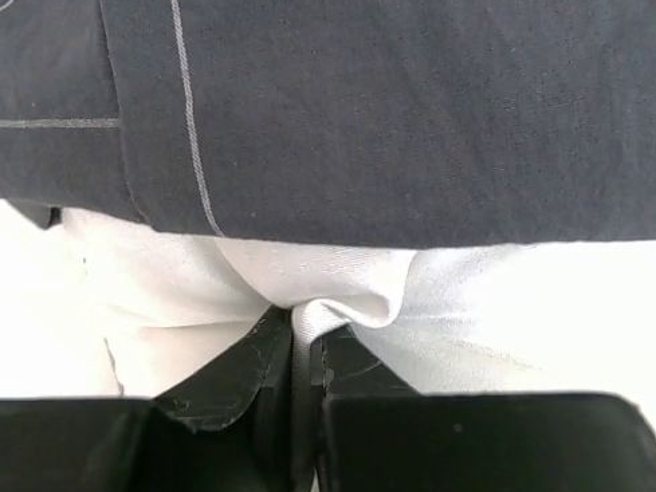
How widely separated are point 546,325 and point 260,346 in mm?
110

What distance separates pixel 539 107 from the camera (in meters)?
0.118

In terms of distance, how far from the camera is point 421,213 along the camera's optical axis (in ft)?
0.400

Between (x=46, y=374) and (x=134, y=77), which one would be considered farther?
(x=46, y=374)

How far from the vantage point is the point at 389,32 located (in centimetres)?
11.7

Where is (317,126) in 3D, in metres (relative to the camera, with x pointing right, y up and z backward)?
(-0.002, 0.027, -0.120)

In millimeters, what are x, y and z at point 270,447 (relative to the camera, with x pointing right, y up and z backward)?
(-9, -30, -79)

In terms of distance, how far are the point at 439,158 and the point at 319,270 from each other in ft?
0.131

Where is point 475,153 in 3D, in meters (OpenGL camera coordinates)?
(0.034, 0.021, -0.120)

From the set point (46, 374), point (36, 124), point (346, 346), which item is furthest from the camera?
point (46, 374)

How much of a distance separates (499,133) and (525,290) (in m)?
0.067

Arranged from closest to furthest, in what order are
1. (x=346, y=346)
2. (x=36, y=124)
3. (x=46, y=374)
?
1. (x=346, y=346)
2. (x=36, y=124)
3. (x=46, y=374)

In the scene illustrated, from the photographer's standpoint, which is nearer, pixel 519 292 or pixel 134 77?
pixel 134 77

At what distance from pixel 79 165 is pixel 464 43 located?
98mm

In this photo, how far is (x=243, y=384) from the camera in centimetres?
8.4

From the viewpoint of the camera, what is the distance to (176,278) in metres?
0.157

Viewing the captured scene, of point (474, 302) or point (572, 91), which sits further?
point (474, 302)

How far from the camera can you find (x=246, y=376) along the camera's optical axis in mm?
87

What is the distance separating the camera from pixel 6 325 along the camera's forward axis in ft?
0.798

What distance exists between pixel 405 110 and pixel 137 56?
0.209 ft

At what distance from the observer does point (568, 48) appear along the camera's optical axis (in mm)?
117

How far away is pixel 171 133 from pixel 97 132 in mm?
22

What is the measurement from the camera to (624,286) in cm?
17.3
